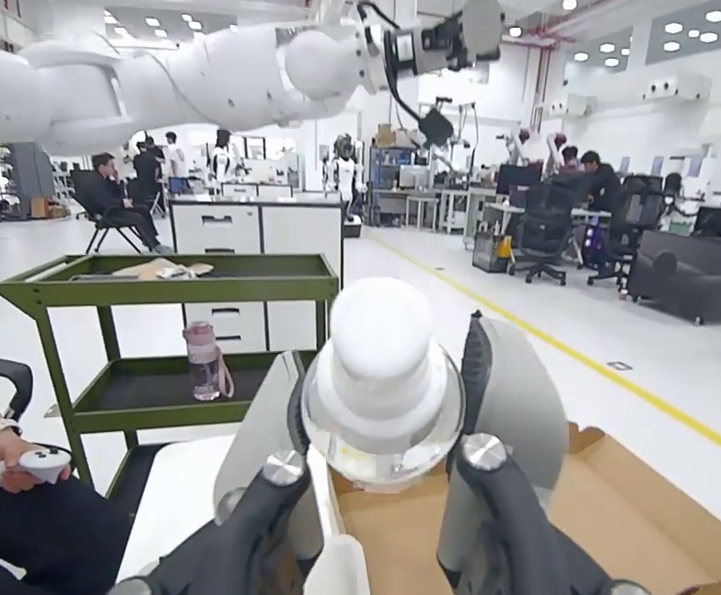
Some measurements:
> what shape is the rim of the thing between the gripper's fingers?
it's round.
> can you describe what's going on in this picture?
a gripper is holding a clear, rounded item with a white top in a big bright workspace. there's a green cart to the left, with a white robot arm reaching across above it. people are sitting and standing in the background among desks, chairs and other equipment.
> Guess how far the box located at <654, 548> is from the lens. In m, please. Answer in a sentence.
Seen from the camera, the box located at <654, 548> lies at a depth of 0.43 m.
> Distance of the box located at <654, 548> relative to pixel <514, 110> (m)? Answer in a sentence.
Between pixel <514, 110> and the box located at <654, 548>, the distance is 6.89 m.
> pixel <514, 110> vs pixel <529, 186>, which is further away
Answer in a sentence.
Of pixel <514, 110> and pixel <529, 186>, the one farther from the camera is pixel <514, 110>.
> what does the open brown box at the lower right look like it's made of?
it looks like cardboard.
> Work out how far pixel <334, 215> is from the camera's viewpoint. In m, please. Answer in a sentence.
The z-distance from the camera to pixel <334, 215> is 1.97 m.
